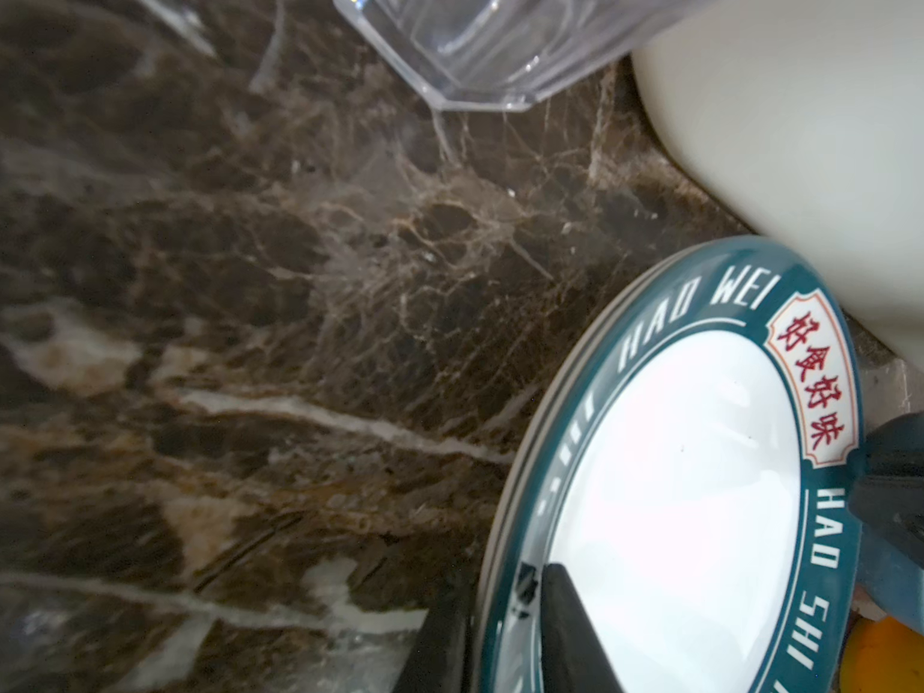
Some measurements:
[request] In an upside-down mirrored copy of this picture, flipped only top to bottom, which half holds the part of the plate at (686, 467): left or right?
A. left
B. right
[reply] B
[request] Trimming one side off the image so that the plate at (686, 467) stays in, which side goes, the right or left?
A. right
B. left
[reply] B
